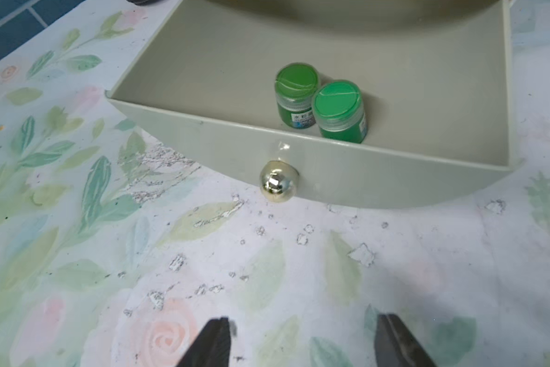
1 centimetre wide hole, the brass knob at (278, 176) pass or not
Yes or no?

No

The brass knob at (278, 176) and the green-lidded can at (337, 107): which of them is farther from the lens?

green-lidded can

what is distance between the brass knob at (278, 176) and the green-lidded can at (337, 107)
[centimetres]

6.2

